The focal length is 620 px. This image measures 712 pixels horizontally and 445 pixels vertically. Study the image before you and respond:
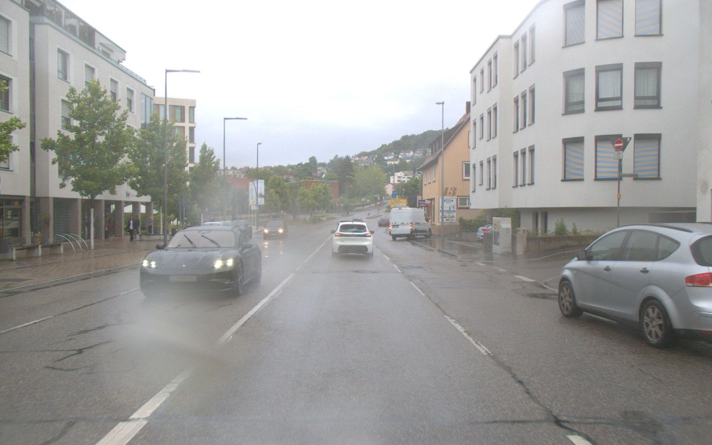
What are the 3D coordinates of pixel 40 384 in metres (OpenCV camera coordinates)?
(-3.06, 1.50, 6.03)

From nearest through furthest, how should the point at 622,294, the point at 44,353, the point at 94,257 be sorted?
the point at 44,353 → the point at 622,294 → the point at 94,257

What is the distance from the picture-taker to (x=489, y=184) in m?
37.6

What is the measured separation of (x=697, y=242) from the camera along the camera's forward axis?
7.57m

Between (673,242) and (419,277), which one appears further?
(419,277)

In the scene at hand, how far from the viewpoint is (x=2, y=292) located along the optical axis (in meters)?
14.3

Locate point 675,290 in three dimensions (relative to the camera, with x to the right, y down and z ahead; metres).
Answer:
(3.95, 0.80, 7.63)

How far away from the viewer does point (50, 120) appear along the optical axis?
3853cm

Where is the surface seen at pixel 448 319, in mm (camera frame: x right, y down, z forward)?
(1466, 1459, 9795)

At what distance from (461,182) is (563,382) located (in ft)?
172

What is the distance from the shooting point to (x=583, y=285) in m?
10.1

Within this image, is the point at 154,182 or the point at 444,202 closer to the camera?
the point at 154,182

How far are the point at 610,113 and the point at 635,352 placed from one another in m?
20.5

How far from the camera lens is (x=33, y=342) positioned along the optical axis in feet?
26.4

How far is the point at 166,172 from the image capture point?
154 feet

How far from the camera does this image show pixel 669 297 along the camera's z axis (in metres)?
7.68

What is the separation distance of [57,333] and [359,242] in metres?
16.3

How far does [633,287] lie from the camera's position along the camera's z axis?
8.63 metres

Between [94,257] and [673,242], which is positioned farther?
[94,257]

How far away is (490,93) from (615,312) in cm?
2947

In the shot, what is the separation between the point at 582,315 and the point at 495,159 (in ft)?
87.3

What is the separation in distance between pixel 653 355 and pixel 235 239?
814 cm

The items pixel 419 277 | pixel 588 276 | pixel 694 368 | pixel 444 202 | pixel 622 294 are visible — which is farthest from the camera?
pixel 444 202
